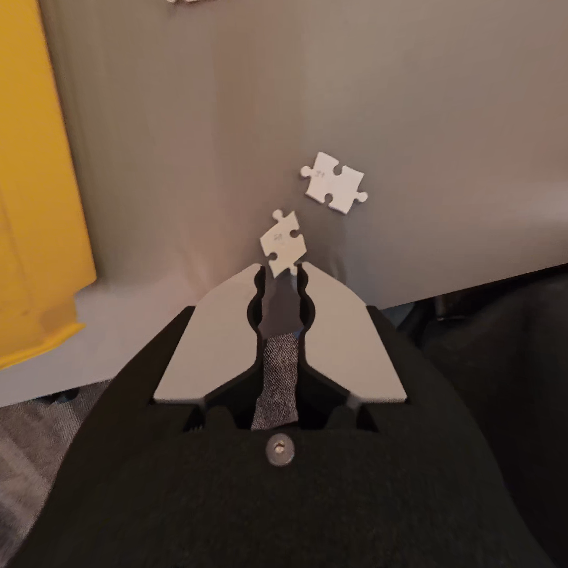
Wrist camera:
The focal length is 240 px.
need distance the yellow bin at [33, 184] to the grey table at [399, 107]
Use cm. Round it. 19 centimeters
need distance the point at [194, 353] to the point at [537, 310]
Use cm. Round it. 23 centimeters
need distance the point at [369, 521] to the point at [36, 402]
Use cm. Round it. 141 centimeters
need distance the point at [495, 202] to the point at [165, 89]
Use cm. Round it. 21 centimeters
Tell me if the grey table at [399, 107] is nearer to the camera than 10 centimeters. no
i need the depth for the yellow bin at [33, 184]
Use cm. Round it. 11 centimeters
